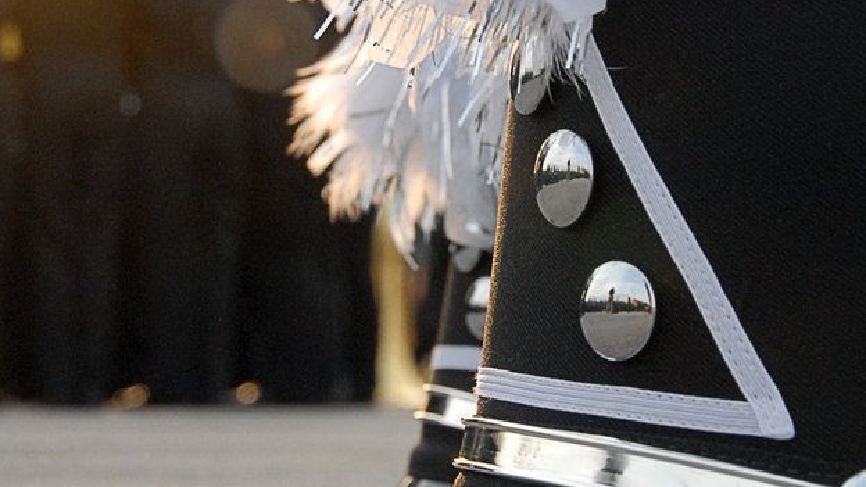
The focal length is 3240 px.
Input: Estimate the distance between the camera and the white triangular braid trim at pixel (686, 254).
Output: It's 93.3 cm away.
Input: Estimate the distance between the camera and point (855, 278).
Output: It's 91.8 cm away.
Input: Estimate the distance between the camera and point (379, 163).
Output: It's 128.6 cm away.
Input: Estimate the distance between the camera and point (326, 156).
Output: It's 130.1 cm away.
Input: Estimate the distance between the camera and point (707, 168).
Output: It's 93.8 cm away.
Input: Find the distance between the white triangular braid trim at pixel (686, 254) and point (379, 163).
Output: Just about 36.8 cm.
